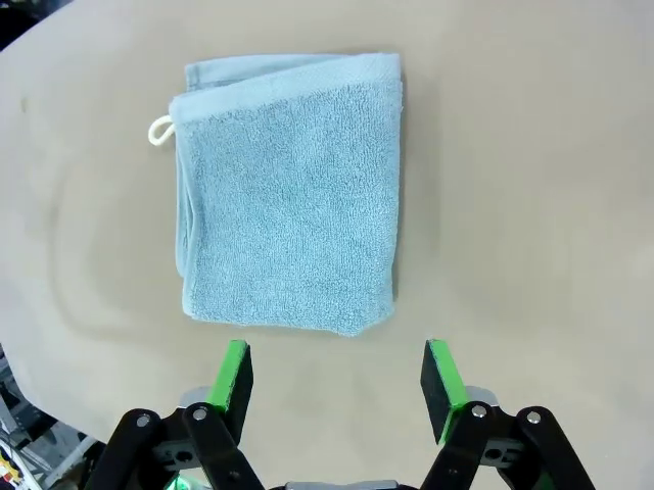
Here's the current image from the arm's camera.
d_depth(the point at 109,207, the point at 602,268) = 8.8 cm
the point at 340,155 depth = 24.0 cm
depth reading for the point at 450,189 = 24.1 cm
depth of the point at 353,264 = 25.3 cm
